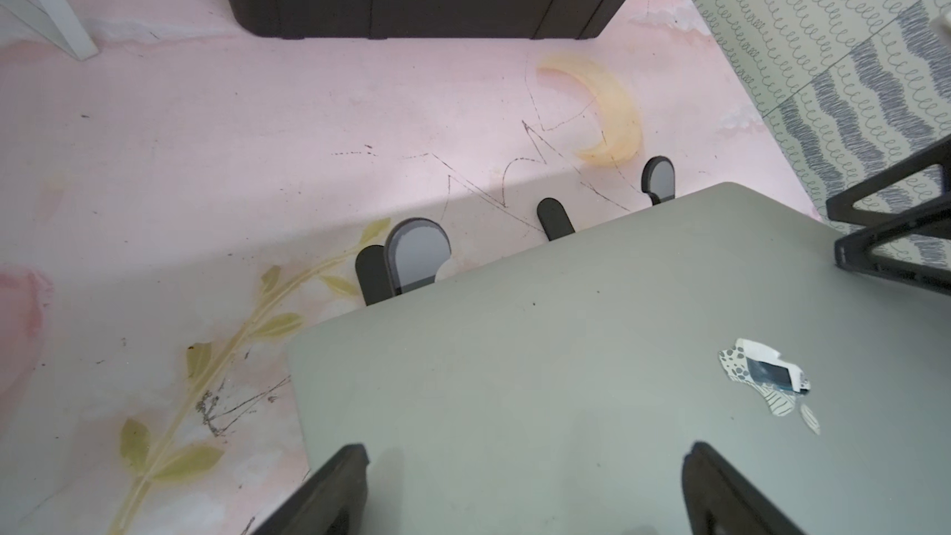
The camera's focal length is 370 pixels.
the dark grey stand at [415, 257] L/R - Left.
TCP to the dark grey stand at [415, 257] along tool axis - 88 mm.
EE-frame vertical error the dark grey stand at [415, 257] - Up 10 mm.
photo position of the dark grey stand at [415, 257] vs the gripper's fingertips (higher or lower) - Higher.
